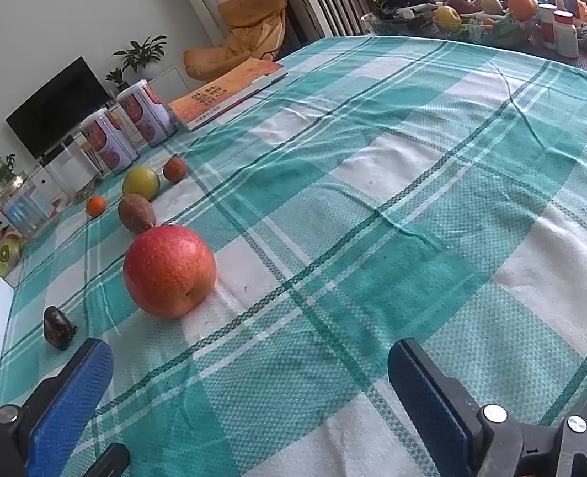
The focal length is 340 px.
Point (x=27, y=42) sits 183.9 cm from the camera.
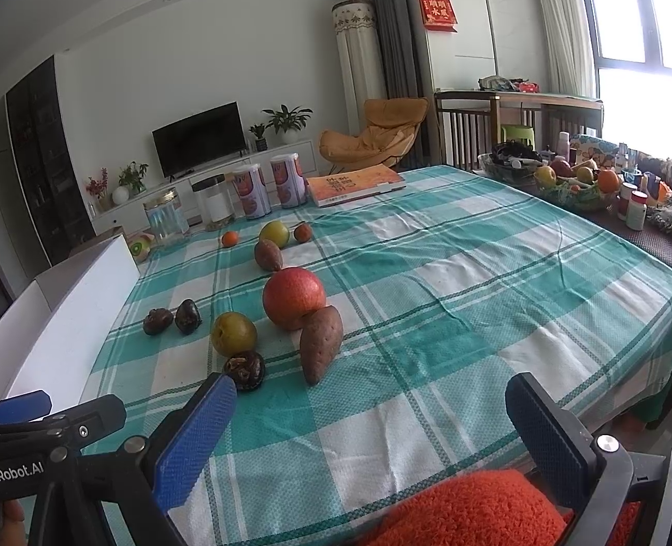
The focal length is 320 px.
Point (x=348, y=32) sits 230.7 cm from the camera.
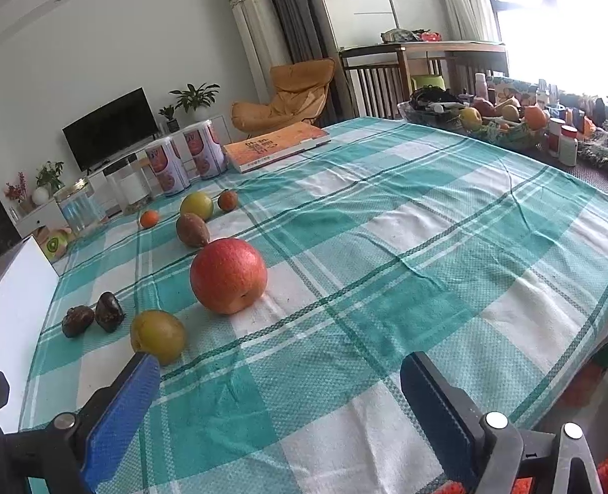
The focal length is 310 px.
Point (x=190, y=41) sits 237.8 cm from the camera.
